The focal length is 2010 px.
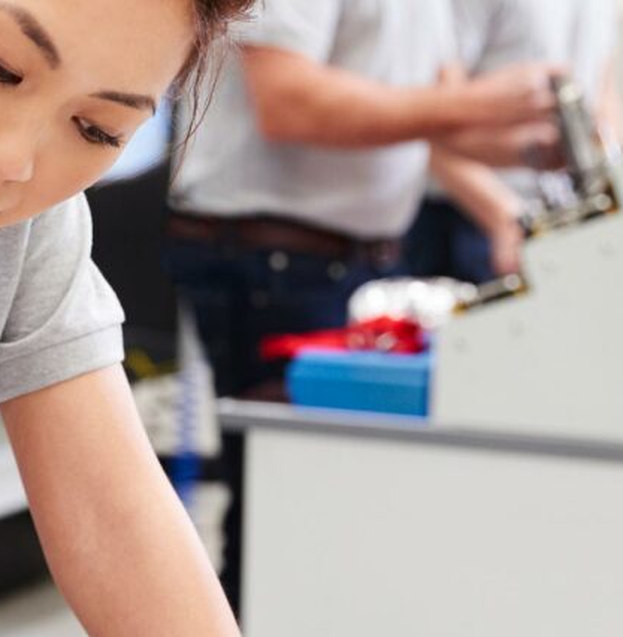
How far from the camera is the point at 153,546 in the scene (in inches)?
52.1

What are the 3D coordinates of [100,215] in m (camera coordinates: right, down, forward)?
(-0.42, -0.21, 4.03)

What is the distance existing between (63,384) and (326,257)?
1994 mm

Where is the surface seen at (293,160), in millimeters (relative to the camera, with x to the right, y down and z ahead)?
(-29, -255, 3252)

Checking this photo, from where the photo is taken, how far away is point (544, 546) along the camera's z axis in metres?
2.56

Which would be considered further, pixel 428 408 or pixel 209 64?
pixel 428 408

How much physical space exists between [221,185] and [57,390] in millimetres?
1955

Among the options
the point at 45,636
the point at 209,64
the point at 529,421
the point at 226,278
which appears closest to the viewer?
the point at 209,64

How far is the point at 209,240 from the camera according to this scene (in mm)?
3283

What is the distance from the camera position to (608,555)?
253cm

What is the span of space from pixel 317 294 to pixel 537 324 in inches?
30.3

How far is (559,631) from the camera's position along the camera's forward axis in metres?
2.55

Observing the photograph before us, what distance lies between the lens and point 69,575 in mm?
1345

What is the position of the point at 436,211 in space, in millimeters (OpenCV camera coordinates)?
(247, -212, 3986)

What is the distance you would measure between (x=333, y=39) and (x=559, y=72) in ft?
1.83

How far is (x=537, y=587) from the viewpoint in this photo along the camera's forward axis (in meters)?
2.56

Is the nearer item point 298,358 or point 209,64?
point 209,64

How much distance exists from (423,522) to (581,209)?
45cm

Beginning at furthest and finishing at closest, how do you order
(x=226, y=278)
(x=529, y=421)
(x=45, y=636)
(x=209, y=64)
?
(x=45, y=636), (x=226, y=278), (x=529, y=421), (x=209, y=64)

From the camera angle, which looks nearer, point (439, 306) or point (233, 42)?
point (233, 42)

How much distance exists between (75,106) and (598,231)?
4.96 feet

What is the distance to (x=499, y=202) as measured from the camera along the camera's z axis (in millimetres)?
3660

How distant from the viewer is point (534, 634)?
2.56m
